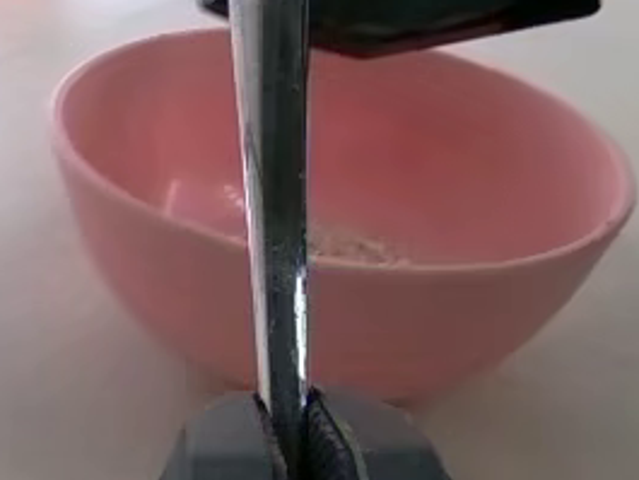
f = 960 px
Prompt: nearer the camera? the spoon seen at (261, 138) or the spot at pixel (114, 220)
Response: the spoon seen at (261, 138)

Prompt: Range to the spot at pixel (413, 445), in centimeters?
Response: 7.8cm

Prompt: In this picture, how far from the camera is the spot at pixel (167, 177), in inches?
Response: 10.5in

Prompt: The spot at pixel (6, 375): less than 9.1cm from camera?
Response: no

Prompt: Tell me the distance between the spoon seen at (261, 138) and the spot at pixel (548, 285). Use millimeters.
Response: 115mm

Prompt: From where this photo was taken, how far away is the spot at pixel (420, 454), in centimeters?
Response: 7.6cm

